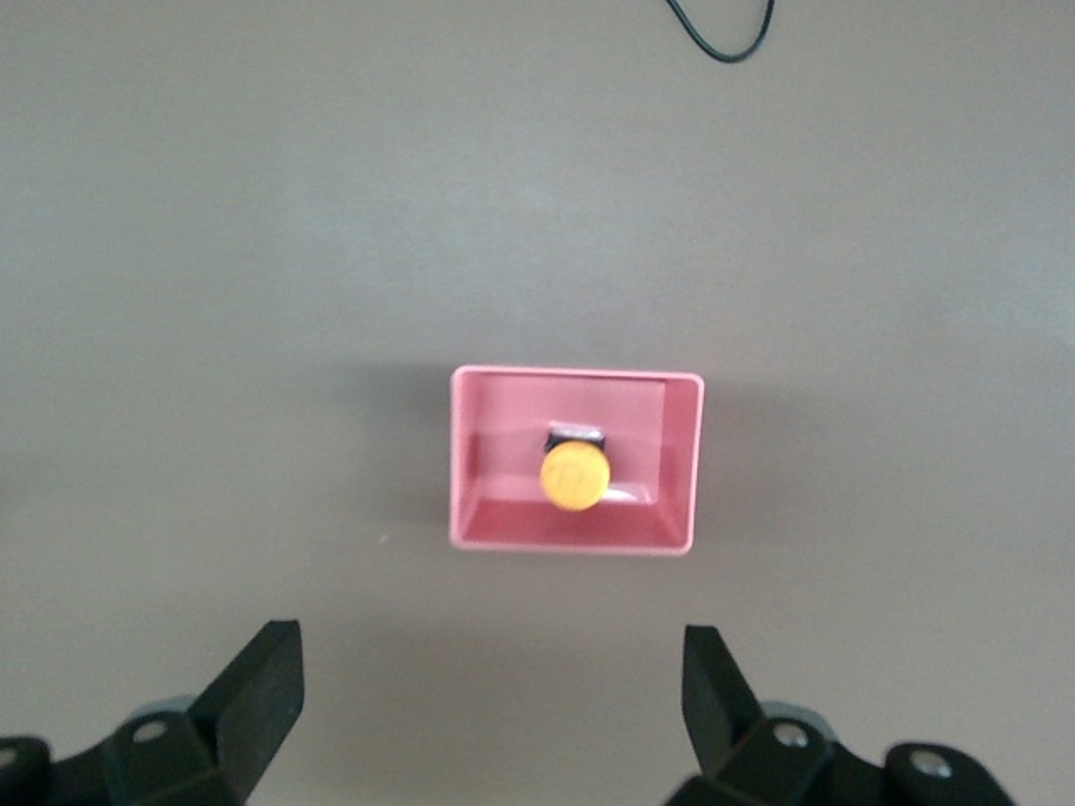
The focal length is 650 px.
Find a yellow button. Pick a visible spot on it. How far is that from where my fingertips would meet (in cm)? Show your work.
Where the fingertips would meet: at (499, 642), depth: about 16.4 cm
Yellow button: at (576, 471), depth: about 36.6 cm
Forward = object depth - fingertip depth = 36.6 - 16.4 = 20.2 cm
Right of the fingertips: about 3.1 cm
Down from the fingertips: about -2.3 cm
Distance = sqrt(forward^2 + right^2 + down^2) = sqrt(20.2^2 + 3.1^2 + (-2.3)^2) = 20.6 cm
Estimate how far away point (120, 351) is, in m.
0.437
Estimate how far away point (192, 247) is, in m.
0.427
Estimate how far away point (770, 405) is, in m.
0.447
